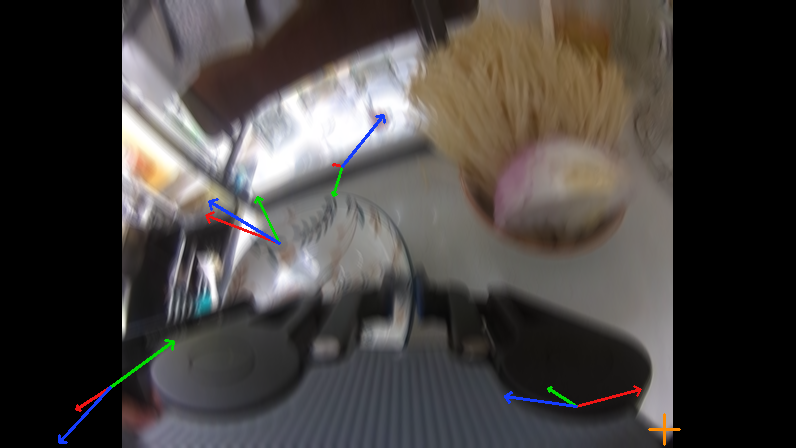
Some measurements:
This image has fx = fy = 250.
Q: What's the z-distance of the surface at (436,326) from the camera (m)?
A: 0.183
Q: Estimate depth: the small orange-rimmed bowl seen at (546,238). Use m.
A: 0.128
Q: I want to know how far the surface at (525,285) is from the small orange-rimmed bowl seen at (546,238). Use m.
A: 0.066
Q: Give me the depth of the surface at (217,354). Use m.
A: 0.043
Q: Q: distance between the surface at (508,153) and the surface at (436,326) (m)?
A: 0.136
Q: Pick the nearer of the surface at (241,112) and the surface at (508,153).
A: surface at (508,153)
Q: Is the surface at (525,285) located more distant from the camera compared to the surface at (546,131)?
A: yes
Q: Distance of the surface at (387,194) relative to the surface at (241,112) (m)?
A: 0.227
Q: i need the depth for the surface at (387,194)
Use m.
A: 0.261
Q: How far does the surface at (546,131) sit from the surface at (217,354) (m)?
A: 0.175
